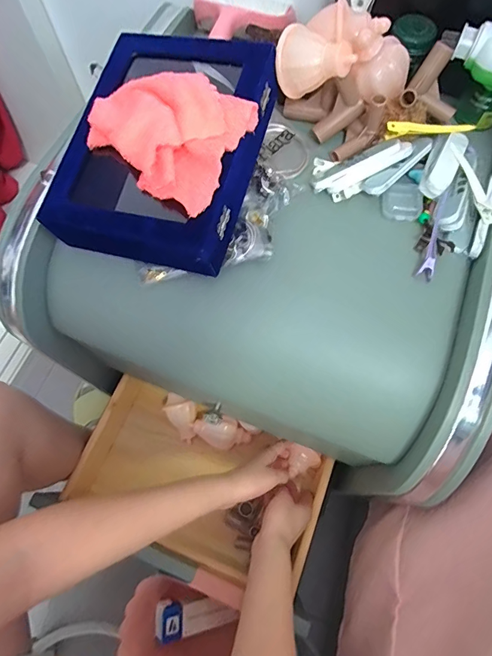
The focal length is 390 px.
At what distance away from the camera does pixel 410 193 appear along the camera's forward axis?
36.6cm

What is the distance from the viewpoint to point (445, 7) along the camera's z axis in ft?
1.259

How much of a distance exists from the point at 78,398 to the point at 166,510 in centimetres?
44.3

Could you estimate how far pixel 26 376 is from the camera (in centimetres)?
80.4

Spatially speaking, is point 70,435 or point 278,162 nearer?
point 278,162

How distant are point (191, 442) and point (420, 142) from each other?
49.3 cm

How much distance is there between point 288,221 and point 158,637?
0.529 m

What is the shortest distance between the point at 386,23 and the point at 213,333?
0.341 metres

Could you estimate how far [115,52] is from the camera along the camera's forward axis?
0.360 metres

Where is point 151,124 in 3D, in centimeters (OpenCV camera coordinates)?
(-7.1, -15.4, 29.3)

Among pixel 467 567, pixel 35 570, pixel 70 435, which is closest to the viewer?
pixel 35 570

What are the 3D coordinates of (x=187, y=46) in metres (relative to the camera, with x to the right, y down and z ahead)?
(-0.054, -0.259, 0.359)

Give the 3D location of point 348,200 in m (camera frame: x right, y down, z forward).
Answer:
(0.098, -0.123, 0.375)

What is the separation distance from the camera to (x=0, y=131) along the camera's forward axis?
747 millimetres

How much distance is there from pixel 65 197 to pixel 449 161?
0.342m

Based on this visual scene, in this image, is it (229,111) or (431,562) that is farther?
(431,562)

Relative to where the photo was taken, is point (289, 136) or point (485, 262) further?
point (289, 136)

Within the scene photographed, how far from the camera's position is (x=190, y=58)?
0.364 m

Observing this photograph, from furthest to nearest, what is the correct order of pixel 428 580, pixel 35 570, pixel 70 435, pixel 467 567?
pixel 70 435, pixel 428 580, pixel 467 567, pixel 35 570

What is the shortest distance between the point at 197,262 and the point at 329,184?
0.516 ft

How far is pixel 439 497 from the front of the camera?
1.061ft

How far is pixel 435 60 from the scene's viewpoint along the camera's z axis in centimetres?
36.2

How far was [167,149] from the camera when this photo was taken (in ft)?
0.971
